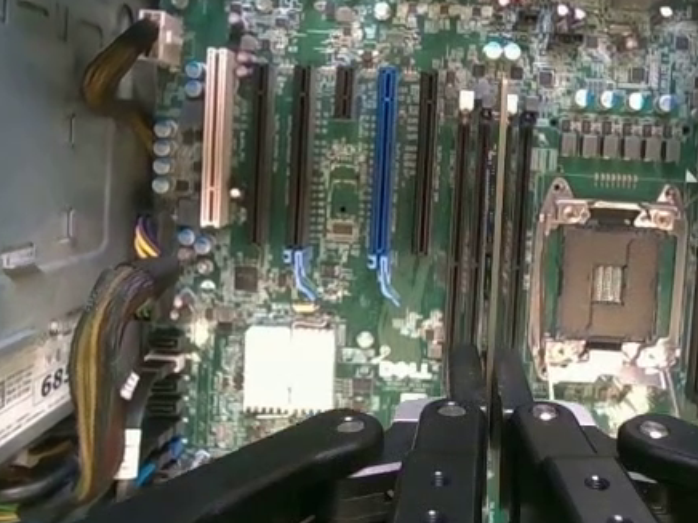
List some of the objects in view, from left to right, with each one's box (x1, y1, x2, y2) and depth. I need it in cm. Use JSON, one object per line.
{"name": "multicolored cable bundle", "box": [70, 264, 155, 505], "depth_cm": 23.3}
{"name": "multicolored cable bundle", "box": [82, 19, 158, 147], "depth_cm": 24.2}
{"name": "multicolored cable bundle", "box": [133, 216, 162, 259], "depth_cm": 27.9}
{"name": "black RAM slot", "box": [247, 64, 275, 245], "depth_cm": 30.5}
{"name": "black RAM slot", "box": [288, 66, 314, 250], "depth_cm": 30.2}
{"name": "black RAM slot", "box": [333, 66, 355, 120], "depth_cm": 30.3}
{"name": "blue expansion slot", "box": [368, 67, 400, 305], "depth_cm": 30.5}
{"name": "black RAM slot", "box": [411, 72, 439, 254], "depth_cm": 30.8}
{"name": "black RAM slot", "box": [445, 114, 471, 347], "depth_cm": 31.3}
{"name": "black RAM slot", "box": [464, 109, 495, 341], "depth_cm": 31.1}
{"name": "black RAM slot", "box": [503, 112, 536, 349], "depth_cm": 31.2}

